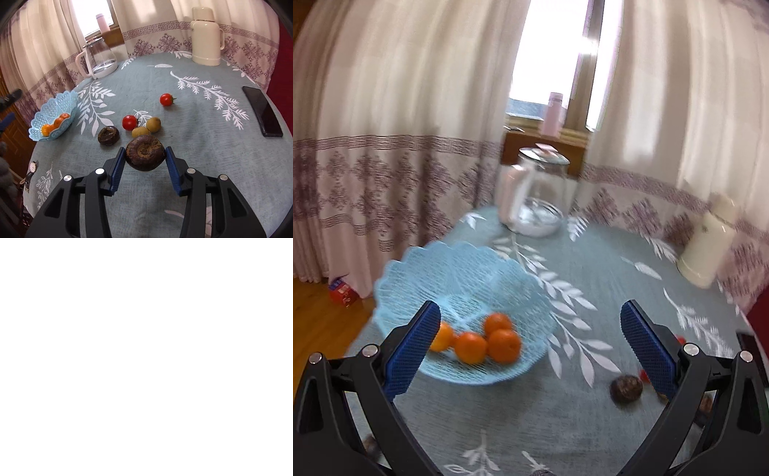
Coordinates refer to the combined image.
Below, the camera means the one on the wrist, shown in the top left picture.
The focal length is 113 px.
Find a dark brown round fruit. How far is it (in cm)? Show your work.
Position in the image: (145, 153)
Edges: (130, 165), (159, 140)
Apparent size = sqrt((159 - 130)^2 + (165 - 140)^2) = 38 px
Physical size ≈ 3.8 cm
Depth = focal length * physical size / apparent size = 113 * 3.8 / 38 = 11.3 cm
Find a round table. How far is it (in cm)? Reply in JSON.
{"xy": [192, 128], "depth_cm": 18.4}
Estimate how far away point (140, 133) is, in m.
0.180
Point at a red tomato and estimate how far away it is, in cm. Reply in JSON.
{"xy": [129, 122], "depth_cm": 20.3}
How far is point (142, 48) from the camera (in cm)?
56.1
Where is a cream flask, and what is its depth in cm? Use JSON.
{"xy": [205, 36], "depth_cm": 27.6}
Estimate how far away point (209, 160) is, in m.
0.136
